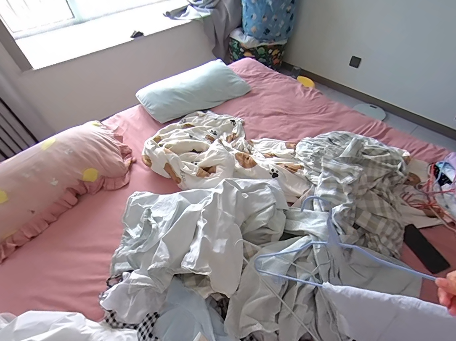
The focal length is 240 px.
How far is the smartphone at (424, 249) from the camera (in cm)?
82.2
